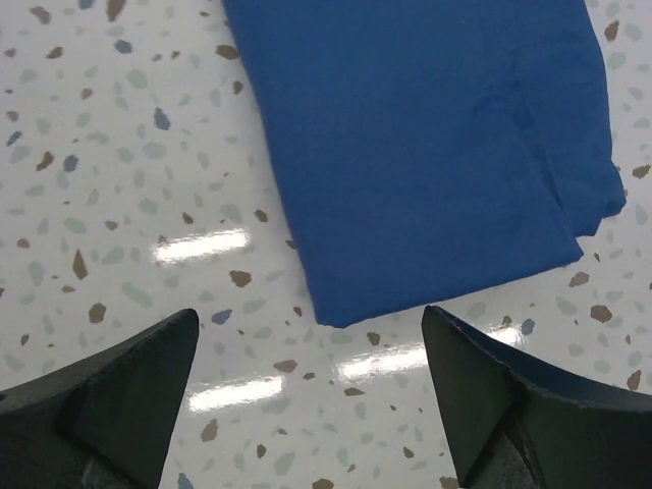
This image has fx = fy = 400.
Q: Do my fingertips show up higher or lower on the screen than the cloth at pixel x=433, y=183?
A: In the photo, the fingertips appear lower than the cloth at pixel x=433, y=183.
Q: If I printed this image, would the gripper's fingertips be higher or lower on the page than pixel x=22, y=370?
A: In the image, the gripper's fingertips appear higher than pixel x=22, y=370.
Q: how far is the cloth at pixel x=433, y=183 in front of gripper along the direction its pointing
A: Still 0.140 meters.
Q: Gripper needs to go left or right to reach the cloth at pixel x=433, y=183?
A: Right.
